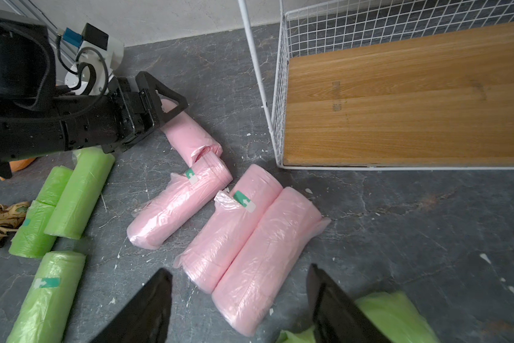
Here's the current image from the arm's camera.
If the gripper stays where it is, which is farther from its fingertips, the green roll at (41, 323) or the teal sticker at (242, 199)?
The green roll.

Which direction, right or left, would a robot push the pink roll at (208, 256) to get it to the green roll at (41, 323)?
Left.

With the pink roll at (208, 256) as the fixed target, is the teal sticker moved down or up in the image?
Down.

